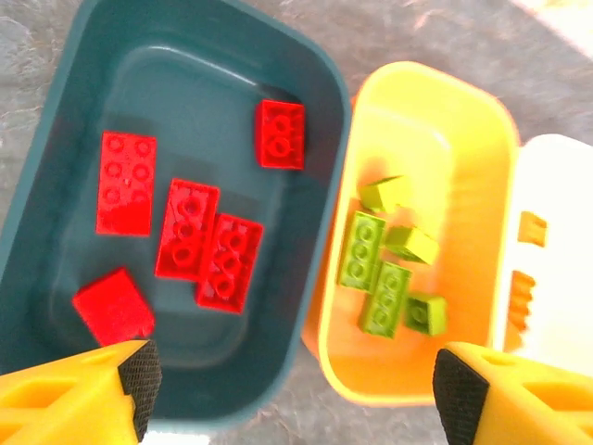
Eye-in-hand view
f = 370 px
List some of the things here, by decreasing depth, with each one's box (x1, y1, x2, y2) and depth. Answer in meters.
- yellow plastic bin: [493, 134, 593, 377], 0.406 m
- orange toy brick: [508, 271, 536, 333], 0.387 m
- orange toy brick: [517, 211, 548, 248], 0.375 m
- yellow plastic bin: [302, 62, 519, 406], 0.338 m
- green toy brick: [404, 293, 448, 337], 0.318 m
- green toy brick: [359, 262, 411, 338], 0.315 m
- green toy brick: [338, 211, 386, 292], 0.305 m
- green toy brick: [385, 227, 438, 264], 0.298 m
- green toy brick: [360, 176, 410, 213], 0.288 m
- red toy brick: [255, 100, 305, 170], 0.264 m
- dark teal plastic bin: [0, 0, 350, 430], 0.259 m
- red toy brick: [196, 214, 264, 313], 0.251 m
- red toy brick: [155, 179, 220, 282], 0.238 m
- red toy brick: [95, 132, 157, 236], 0.226 m
- red toy brick: [72, 268, 156, 346], 0.213 m

